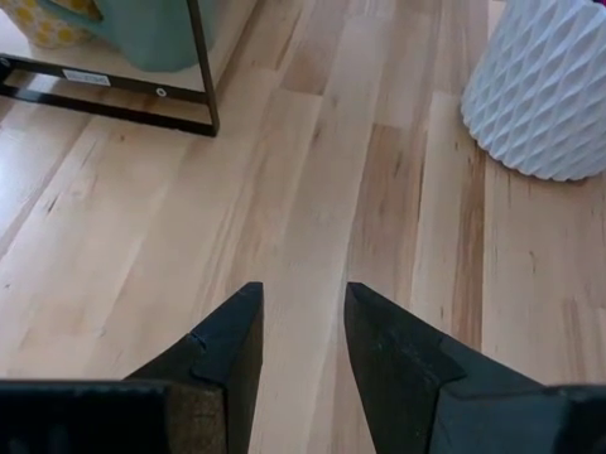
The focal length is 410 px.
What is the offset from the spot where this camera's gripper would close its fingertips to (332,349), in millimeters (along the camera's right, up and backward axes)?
(15, -52, -132)

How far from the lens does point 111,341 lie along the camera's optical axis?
23.6 centimetres

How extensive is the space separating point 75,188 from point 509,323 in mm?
306

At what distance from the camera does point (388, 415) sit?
79mm

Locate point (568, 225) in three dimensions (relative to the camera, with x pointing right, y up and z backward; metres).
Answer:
(0.183, 0.001, -0.294)

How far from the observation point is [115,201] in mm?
284

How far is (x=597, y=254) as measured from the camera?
284mm

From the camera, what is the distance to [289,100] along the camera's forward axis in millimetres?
341

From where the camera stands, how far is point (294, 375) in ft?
0.766

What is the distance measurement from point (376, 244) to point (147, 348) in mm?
160

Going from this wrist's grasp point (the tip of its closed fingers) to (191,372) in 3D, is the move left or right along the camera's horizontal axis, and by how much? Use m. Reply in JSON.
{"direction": "left", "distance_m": 0.019}

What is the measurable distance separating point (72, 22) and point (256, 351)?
0.898 ft

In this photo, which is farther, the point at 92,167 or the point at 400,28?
the point at 400,28

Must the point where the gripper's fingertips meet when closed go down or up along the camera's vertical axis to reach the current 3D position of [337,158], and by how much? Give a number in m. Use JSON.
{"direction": "up", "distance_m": 0.072}

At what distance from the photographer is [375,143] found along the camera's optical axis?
32.2 centimetres

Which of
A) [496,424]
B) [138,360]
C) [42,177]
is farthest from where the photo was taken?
[42,177]

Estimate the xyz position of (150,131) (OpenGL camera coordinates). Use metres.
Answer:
(-0.121, 0.076, -0.317)

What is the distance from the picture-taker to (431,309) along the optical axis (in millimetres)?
258

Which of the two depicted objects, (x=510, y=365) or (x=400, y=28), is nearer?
(x=510, y=365)

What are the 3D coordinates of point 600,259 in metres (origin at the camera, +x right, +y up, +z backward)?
(0.195, -0.021, -0.282)

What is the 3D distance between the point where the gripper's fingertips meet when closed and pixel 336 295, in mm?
152

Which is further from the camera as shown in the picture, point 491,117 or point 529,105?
point 491,117

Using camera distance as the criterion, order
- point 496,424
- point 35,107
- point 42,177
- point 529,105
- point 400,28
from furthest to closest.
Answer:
point 400,28 > point 35,107 > point 42,177 > point 529,105 > point 496,424

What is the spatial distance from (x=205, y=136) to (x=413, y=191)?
0.163m

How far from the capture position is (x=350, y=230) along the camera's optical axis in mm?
283

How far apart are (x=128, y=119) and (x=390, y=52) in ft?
0.783

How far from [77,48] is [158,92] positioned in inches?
2.88
